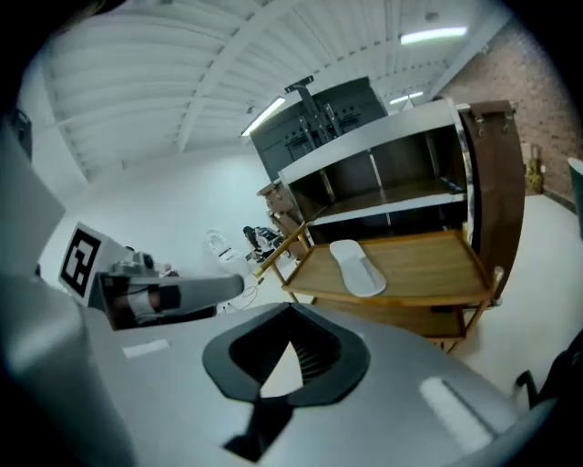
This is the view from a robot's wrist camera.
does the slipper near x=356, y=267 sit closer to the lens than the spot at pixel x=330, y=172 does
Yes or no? Yes
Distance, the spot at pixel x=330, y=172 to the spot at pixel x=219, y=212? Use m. I'd say 2.297 metres.
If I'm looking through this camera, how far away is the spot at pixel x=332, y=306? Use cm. 59.4 centimetres or so.
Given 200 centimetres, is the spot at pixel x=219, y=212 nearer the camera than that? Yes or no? No
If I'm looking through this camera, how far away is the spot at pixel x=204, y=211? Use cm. Approximately 229.9 centimetres.
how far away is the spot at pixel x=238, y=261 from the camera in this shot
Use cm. Approximately 211.1 centimetres.
